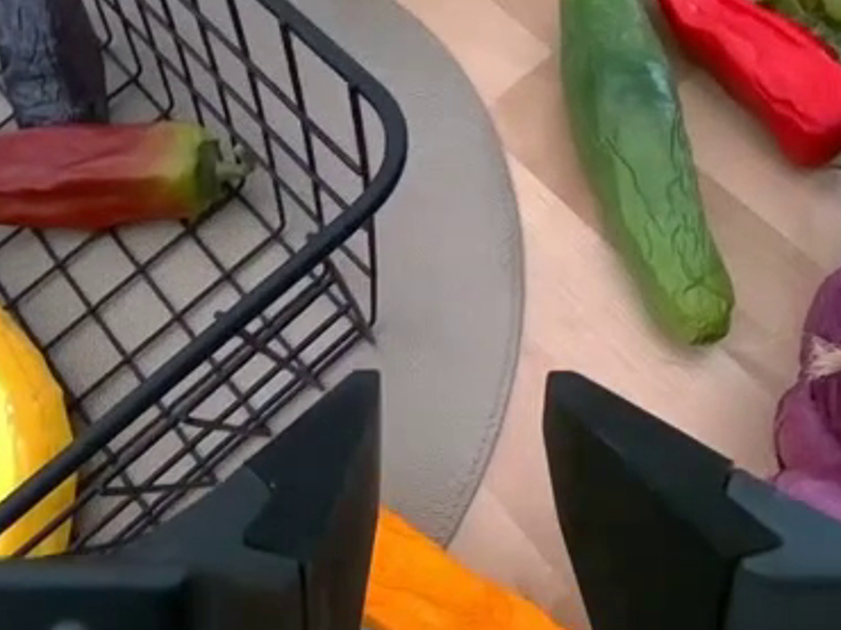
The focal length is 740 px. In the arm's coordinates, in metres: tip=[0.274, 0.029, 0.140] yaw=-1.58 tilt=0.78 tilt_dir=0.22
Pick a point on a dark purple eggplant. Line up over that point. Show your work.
Dark purple eggplant: at (51, 55)
Where the gripper would land: (536, 498)
Offset right in the image ≈ -0.176 m
Offset up in the image ≈ 0.163 m
Image right, in the arm's axes = (cos(yaw), sin(yaw)) = (cos(-1.58), sin(-1.58)) = (-0.009, -1.000)
Image up, in the arm's axes = (-sin(yaw), cos(yaw)) = (1.000, -0.009)
Move = offset right · image right + offset up · image up = -0.176 · (-0.009, -1.000) + 0.163 · (1.000, -0.009) = (0.165, 0.175) m
New position = tip + move = (0.274, 0.029) + (0.165, 0.175) = (0.439, 0.204) m
Distance to move = √(0.165² + 0.175²) = 0.241 m
Lined up before the move (within 0.02 m)? 0.241 ≥ 0.02, so no
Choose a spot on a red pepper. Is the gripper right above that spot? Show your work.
Red pepper: at (812, 101)
Where the gripper would land: (536, 498)
Offset right in the image ≈ 0.104 m
Offset up in the image ≈ 0.130 m
Image right, in the arm's axes = (cos(yaw), sin(yaw)) = (cos(-1.58), sin(-1.58)) = (-0.009, -1.000)
Image up, in the arm's axes = (-sin(yaw), cos(yaw)) = (1.000, -0.009)
Move = offset right · image right + offset up · image up = 0.104 · (-0.009, -1.000) + 0.130 · (1.000, -0.009) = (0.129, -0.105) m
New position = tip + move = (0.274, 0.029) + (0.129, -0.105) = (0.403, -0.076) m
Distance to move = √(0.129² + (-0.105)²) = 0.166 m
Lined up (within 0.02 m)? 0.166 ≥ 0.02, so no
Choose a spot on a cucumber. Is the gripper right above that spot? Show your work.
Cucumber: at (621, 94)
Where the gripper would land: (536, 498)
Offset right in the image ≈ 0.040 m
Offset up in the image ≈ 0.135 m
Image right, in the arm's axes = (cos(yaw), sin(yaw)) = (cos(-1.58), sin(-1.58)) = (-0.009, -1.000)
Image up, in the arm's axes = (-sin(yaw), cos(yaw)) = (1.000, -0.009)
Move = offset right · image right + offset up · image up = 0.040 · (-0.009, -1.000) + 0.135 · (1.000, -0.009) = (0.135, -0.041) m
New position = tip + move = (0.274, 0.029) + (0.135, -0.041) = (0.409, -0.012) m
Distance to move = √(0.135² + (-0.041)²) = 0.141 m
Lined up (within 0.02 m)? 0.141 ≥ 0.02, so no
